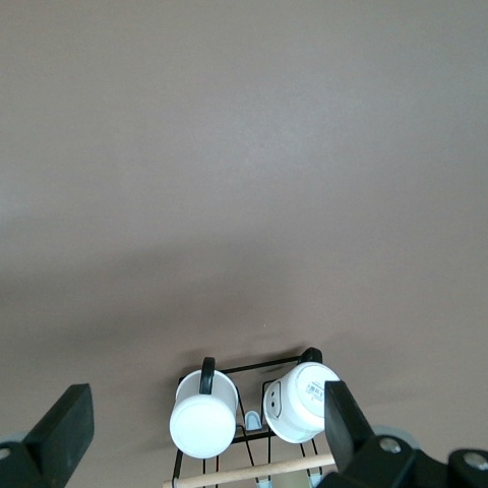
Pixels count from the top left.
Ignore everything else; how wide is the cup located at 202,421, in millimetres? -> 82 mm or so.
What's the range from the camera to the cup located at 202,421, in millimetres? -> Somewhere near 512 mm.
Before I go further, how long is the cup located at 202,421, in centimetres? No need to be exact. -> Estimated 13 cm.
